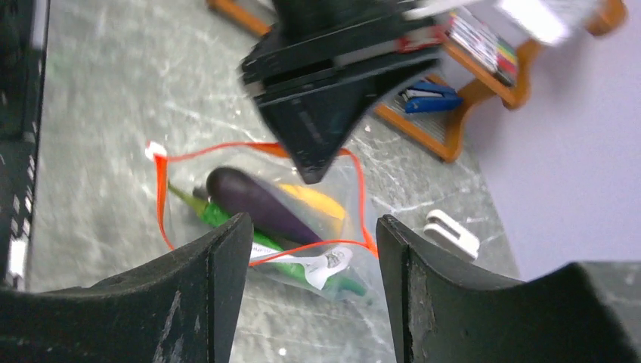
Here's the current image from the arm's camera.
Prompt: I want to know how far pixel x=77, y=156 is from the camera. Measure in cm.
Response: about 34.1cm

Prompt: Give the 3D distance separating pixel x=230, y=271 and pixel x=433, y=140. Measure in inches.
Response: about 21.3in

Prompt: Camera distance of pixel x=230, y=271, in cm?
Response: about 11.8cm

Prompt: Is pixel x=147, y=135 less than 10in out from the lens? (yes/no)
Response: no

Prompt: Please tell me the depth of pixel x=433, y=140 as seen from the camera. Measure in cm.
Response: about 59.7cm

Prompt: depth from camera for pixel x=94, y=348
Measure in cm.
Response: about 5.5cm

